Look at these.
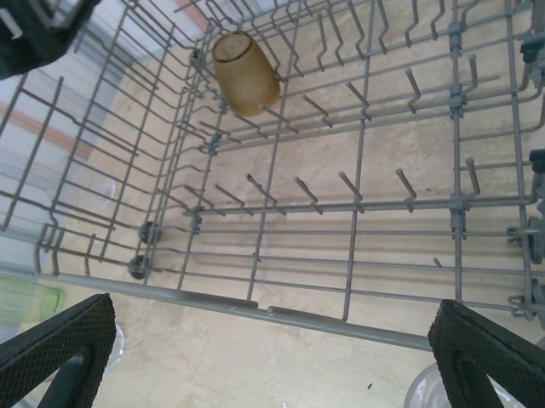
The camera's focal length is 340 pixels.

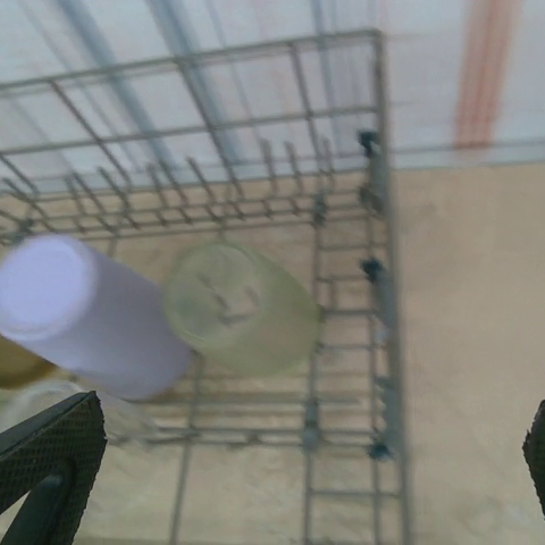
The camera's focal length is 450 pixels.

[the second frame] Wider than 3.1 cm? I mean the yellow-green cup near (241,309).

yes

